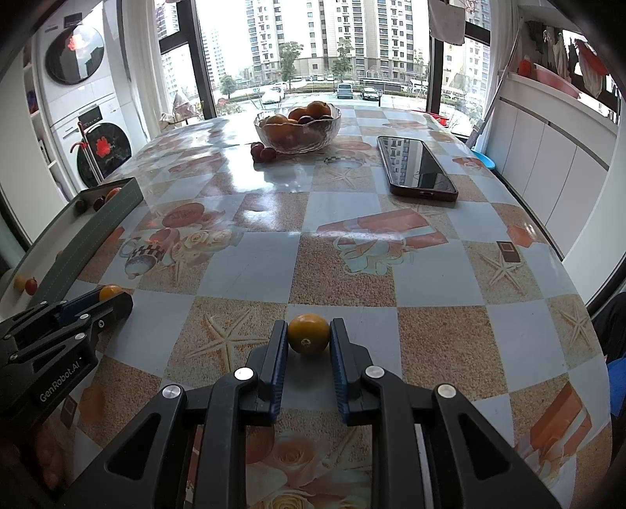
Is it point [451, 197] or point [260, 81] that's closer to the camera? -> point [451, 197]
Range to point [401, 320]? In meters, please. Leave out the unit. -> 0.131
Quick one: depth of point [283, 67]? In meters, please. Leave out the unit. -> 2.199
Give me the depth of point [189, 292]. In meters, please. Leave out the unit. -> 0.156
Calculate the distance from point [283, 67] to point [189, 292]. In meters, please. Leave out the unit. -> 3.223
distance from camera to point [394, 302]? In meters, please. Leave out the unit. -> 0.139
